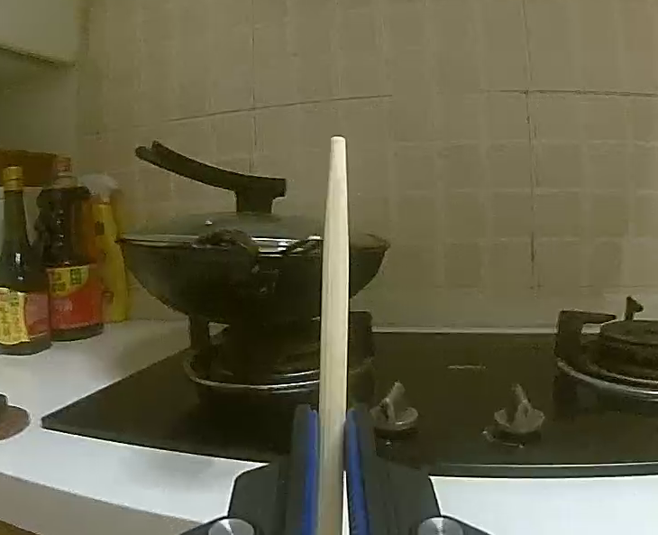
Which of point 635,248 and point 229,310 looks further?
point 635,248

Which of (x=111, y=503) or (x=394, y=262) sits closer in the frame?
(x=111, y=503)

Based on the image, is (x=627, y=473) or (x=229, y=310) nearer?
(x=627, y=473)

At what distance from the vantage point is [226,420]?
462 mm

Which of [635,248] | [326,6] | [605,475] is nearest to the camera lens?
[605,475]

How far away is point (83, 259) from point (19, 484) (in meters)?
0.54

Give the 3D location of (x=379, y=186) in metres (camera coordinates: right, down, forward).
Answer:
(0.078, -0.126, 0.857)

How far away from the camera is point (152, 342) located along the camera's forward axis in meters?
0.79

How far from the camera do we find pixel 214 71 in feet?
2.97

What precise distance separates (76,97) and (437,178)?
0.70m

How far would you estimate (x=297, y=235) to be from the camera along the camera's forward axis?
50.1 centimetres

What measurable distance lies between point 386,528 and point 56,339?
0.83m

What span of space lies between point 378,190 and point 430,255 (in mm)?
129

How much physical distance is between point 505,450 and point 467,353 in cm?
27.5

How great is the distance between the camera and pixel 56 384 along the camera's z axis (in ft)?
1.89

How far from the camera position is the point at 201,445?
0.41 metres

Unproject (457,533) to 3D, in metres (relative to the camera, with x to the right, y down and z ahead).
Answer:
(0.020, 0.041, 0.077)

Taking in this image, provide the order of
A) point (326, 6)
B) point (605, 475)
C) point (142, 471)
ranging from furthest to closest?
point (326, 6) > point (142, 471) > point (605, 475)

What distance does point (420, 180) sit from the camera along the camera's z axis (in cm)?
83.9

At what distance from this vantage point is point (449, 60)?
2.644ft

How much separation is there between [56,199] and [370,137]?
502 mm

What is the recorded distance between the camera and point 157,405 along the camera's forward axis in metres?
0.50

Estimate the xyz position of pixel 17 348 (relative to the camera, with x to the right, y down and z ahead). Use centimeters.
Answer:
(-45.3, 11.3, 71.1)
